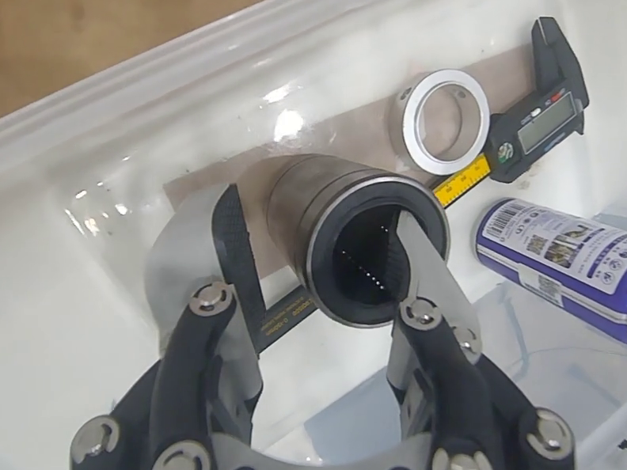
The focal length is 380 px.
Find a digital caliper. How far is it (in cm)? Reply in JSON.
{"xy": [540, 115], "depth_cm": 19.7}
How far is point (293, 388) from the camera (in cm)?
20.9
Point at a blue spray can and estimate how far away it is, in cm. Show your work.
Position in the image: (573, 273)
Edges: (591, 327), (626, 231)
Apparent size = sqrt((626 - 591)**2 + (327 - 231)**2) = 102 px
True size ~ 4.3 cm
Distance = focal length * true size / apparent size = 380 * 4.3 / 102 = 16.0 cm
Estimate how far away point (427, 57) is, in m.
0.186
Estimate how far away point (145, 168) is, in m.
0.157
